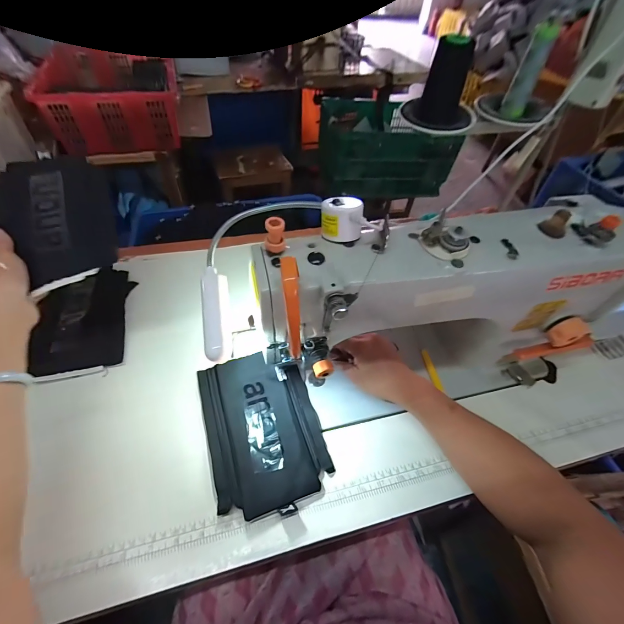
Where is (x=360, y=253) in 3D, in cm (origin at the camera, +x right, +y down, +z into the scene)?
(4.6, -5.5, 29.5)

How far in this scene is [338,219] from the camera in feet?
0.949

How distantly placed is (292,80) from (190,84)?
44.1 centimetres

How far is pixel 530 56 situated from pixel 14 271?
0.737 m

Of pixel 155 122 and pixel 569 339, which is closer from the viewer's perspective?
pixel 569 339

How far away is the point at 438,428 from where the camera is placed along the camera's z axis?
15.18 inches

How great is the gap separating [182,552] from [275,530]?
0.316 ft

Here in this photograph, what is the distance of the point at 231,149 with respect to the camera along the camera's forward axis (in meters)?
1.390

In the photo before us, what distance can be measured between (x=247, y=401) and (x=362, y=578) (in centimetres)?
31.1

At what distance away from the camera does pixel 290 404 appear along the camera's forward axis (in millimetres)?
419

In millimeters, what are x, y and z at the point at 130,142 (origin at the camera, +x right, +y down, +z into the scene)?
(-535, -500, 916)

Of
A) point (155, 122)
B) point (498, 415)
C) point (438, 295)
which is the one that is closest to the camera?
point (438, 295)

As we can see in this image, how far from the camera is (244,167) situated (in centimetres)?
135.4

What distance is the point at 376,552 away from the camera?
452mm

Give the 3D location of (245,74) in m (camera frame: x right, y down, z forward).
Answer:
(-0.304, -1.080, 1.410)

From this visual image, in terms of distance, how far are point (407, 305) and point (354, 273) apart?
0.071 metres

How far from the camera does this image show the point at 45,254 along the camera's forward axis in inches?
14.12

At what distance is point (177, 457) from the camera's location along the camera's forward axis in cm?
39.3

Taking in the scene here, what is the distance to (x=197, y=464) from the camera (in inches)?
15.22

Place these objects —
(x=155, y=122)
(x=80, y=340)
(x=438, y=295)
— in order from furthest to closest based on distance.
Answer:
(x=155, y=122) → (x=80, y=340) → (x=438, y=295)

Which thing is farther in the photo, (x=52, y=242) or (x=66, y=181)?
(x=66, y=181)

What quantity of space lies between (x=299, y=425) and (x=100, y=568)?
0.240m

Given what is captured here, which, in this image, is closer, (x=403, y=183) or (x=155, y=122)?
(x=155, y=122)
